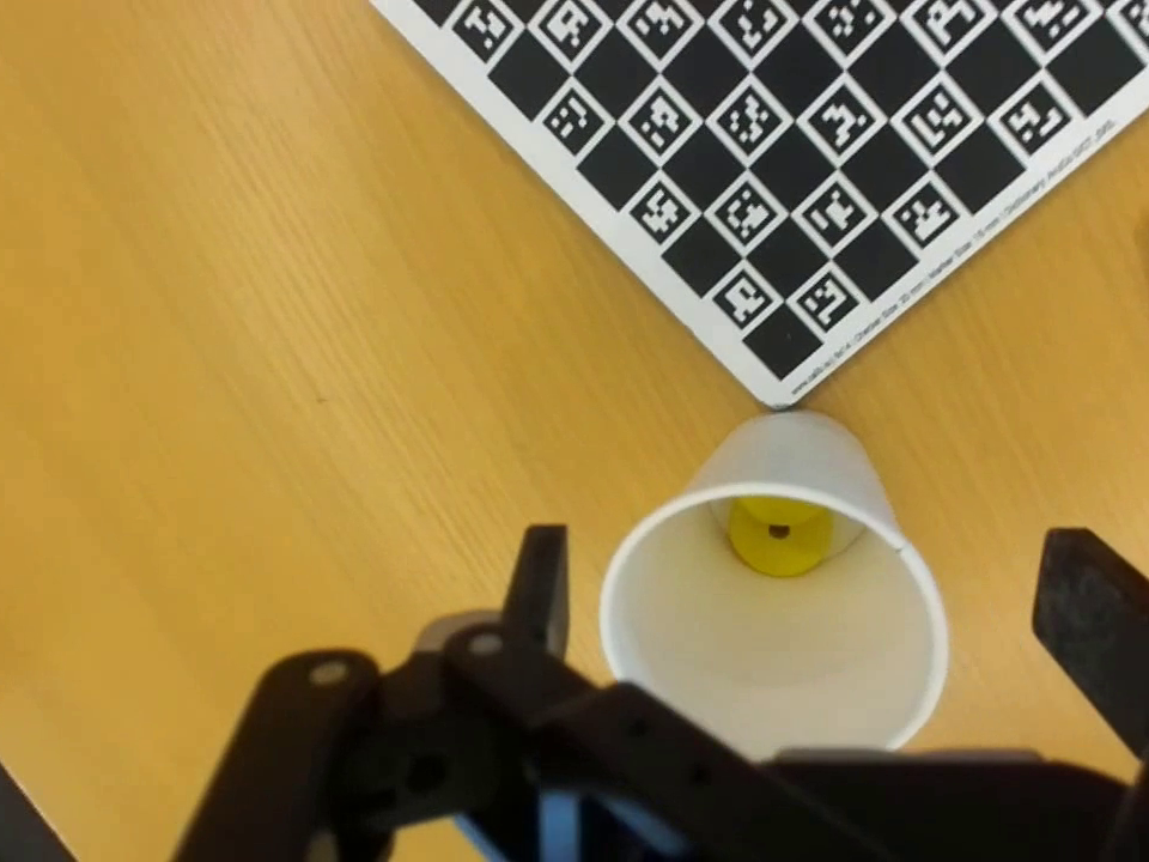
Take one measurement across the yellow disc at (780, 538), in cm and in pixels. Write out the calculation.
Actual size ≈ 3.5 cm
Endpoints: (728, 531), (829, 545)
Apparent size = √((829 - 728)² + (545 - 531)²) = 102 px
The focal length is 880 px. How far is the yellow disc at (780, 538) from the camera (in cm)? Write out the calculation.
Distance from the camera = focal length · actual size / apparent size = 880 · 3.5 / 102 = 30.2 cm
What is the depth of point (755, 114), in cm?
27.2
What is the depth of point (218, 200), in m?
0.336
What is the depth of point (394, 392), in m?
0.348
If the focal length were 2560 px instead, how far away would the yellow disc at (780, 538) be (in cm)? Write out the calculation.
Distance from the camera = focal length · actual size / apparent size = 2560 · 3.5 / 102 = 87.8 cm
